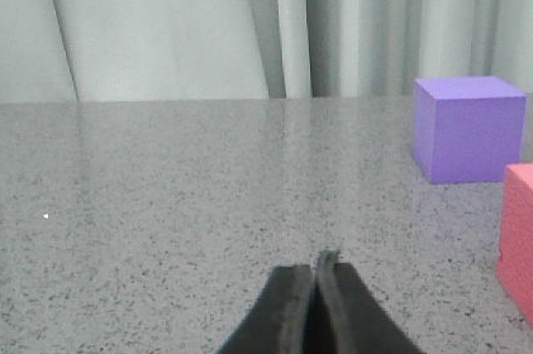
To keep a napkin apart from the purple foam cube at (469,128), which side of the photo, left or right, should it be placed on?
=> left
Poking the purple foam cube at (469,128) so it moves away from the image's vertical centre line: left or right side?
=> left
